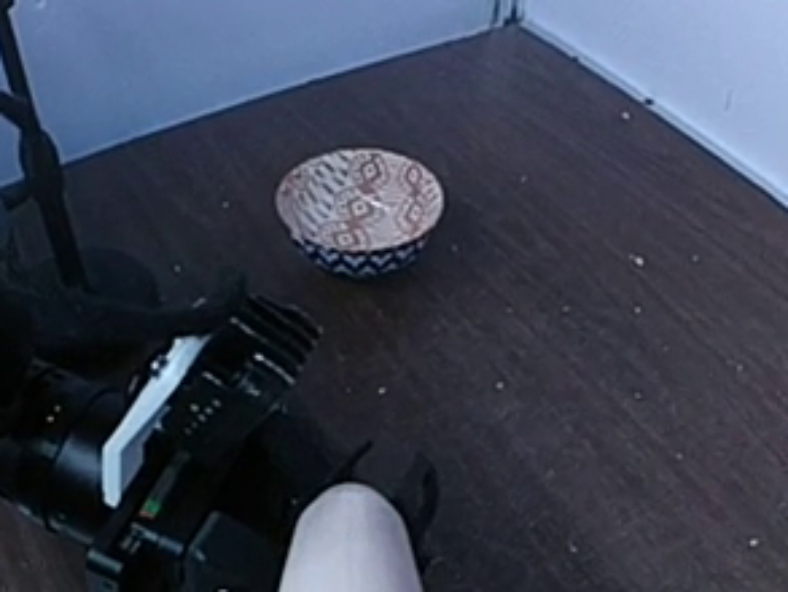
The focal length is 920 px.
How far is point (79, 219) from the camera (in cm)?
71.3
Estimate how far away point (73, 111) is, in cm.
80.1
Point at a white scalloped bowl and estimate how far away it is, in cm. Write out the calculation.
Position in the image: (356, 208)
Edges: (278, 213), (439, 213)
Span in pixels = 439 - 278 = 161 px
True span ~ 11.4 cm
Distance from the camera = focal length * true span / span in pixels = 920 * 11.4 / 161 = 65.1 cm
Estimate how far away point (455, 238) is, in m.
0.692
